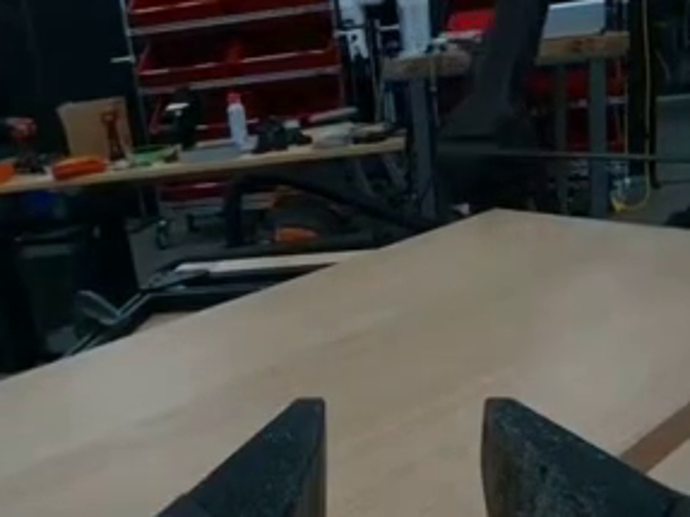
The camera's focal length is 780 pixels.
In the comparison between the spot at (102, 25) and the spot at (655, 369), the closer to the camera is the spot at (655, 369).
Of the spot at (546, 407) and the spot at (145, 400), the lower depth value goes to the spot at (546, 407).
Relative to the camera, the spot at (332, 37) sits at a depth of 4.164 metres.
